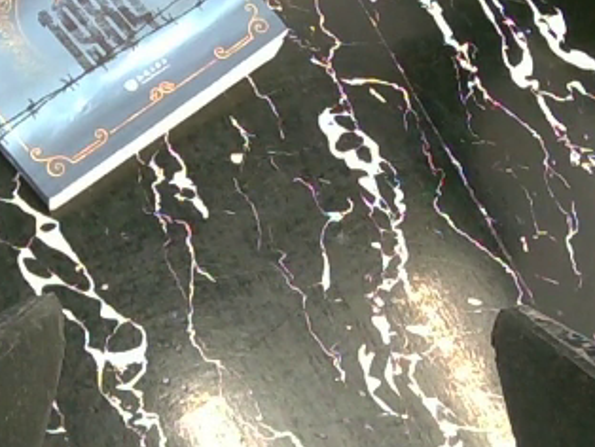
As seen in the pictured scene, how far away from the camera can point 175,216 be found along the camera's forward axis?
0.353 metres

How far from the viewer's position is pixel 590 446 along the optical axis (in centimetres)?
10.5

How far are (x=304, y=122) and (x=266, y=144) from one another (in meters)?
0.026

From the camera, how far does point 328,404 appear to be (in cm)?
34.5

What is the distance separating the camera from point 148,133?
345mm

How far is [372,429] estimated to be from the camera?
347 millimetres

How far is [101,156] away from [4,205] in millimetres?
49

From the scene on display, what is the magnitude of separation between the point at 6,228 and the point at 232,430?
0.135 metres

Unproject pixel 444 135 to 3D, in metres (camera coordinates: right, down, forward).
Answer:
(0.082, -0.049, 0.412)

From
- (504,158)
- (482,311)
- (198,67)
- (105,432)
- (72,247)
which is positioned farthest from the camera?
(504,158)

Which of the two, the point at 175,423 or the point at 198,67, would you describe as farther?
the point at 198,67

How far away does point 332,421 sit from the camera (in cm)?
34.3

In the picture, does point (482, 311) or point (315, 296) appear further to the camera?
point (482, 311)

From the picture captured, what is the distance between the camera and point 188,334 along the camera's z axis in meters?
0.337

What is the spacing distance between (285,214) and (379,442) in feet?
0.388

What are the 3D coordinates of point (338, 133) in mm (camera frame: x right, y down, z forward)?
(22, -48, 393)

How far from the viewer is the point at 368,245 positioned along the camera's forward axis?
37.7cm

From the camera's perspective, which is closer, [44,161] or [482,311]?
[44,161]

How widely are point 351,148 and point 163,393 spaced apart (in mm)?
159

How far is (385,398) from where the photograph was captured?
1.159 ft

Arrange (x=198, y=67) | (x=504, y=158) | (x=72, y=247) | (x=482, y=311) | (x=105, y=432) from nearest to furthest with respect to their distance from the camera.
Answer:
(x=105, y=432) → (x=72, y=247) → (x=198, y=67) → (x=482, y=311) → (x=504, y=158)

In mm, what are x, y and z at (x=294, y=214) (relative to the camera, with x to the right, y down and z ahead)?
(-1, -4, 371)

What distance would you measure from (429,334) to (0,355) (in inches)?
11.11
